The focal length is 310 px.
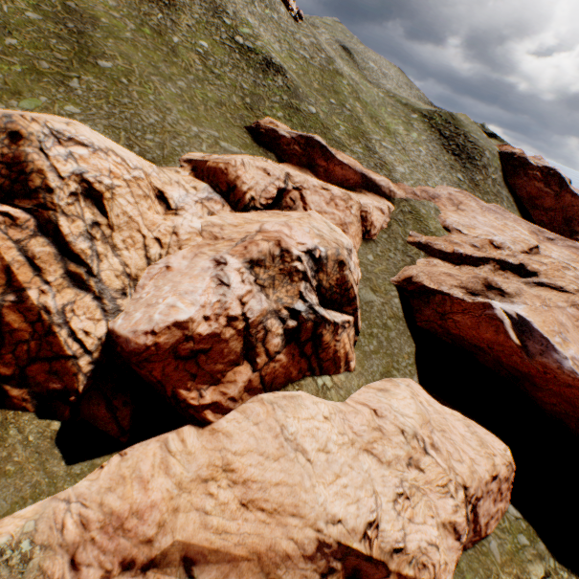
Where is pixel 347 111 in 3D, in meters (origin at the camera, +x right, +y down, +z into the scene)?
(8.32, -25.53, 44.02)

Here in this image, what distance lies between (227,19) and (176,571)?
5372cm

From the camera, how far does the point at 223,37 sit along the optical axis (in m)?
37.8

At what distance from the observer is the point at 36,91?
856 inches

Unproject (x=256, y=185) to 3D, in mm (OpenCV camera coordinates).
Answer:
(-2650, -8176, 23925)

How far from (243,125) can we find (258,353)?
88.4ft

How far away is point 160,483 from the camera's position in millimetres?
12296

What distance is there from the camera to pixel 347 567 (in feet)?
41.7

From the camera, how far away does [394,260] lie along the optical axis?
1205 inches

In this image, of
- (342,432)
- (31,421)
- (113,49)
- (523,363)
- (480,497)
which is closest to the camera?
(31,421)

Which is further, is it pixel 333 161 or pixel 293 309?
pixel 333 161

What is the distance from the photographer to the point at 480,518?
17901 mm

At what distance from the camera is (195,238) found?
1939 cm

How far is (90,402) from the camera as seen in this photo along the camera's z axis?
13412mm

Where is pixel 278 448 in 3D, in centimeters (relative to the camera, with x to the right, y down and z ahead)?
(-50, 733, 1415)

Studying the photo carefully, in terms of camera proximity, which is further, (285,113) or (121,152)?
(285,113)

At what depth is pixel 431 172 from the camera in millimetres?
46553

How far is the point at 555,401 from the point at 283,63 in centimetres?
4812

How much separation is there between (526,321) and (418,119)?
46536 mm

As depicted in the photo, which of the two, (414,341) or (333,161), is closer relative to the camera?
(414,341)

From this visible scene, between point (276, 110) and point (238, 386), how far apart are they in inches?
1322

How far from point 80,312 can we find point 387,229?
2878 centimetres

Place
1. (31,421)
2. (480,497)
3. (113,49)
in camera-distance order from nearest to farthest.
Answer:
(31,421), (480,497), (113,49)
